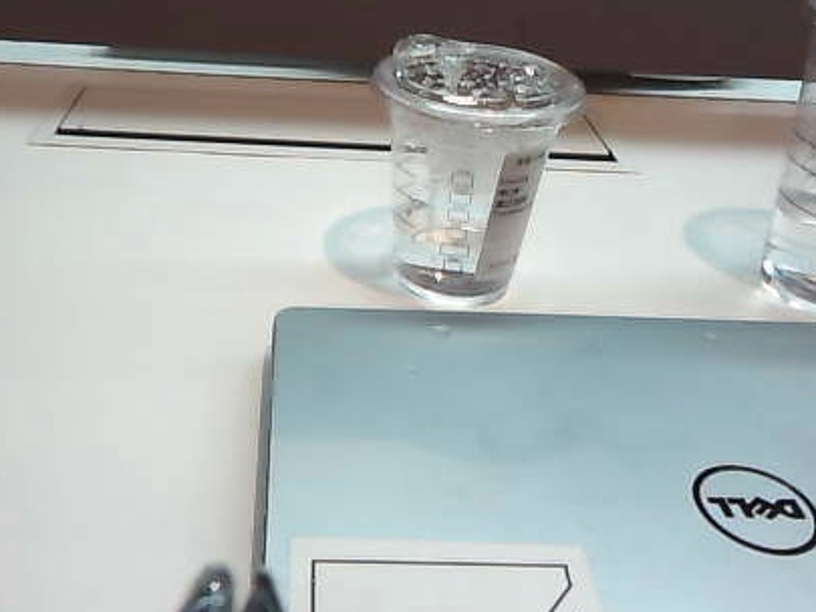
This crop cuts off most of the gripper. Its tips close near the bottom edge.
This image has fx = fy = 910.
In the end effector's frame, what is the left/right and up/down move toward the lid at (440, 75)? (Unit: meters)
right: 0.056 meters / down: 0.057 meters

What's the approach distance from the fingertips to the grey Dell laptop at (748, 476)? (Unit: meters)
0.177 meters

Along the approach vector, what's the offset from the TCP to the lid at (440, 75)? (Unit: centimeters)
33.4 centimeters

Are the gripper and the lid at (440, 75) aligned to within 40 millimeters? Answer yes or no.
no

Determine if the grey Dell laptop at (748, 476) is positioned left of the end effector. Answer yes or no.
no

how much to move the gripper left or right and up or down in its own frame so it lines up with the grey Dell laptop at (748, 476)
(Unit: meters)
right: 0.153 meters / down: 0.148 meters

